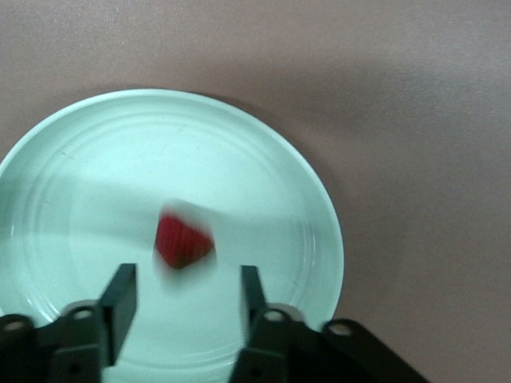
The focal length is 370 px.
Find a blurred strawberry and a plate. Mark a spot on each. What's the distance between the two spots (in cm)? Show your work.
Blurred strawberry: at (182, 241), depth ≈ 20.1 cm
Plate: at (84, 174), depth ≈ 20.8 cm
Gap across the image ≈ 6.6 cm
Depth gap = 20.8 − 20.1 = 0.7 cm
Distance = √(gap across the image² + depth gap²) = √(6.6² + 0.7²) = 6.6 cm
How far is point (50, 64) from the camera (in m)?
0.197
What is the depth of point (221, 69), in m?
0.194
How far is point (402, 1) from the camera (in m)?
0.181
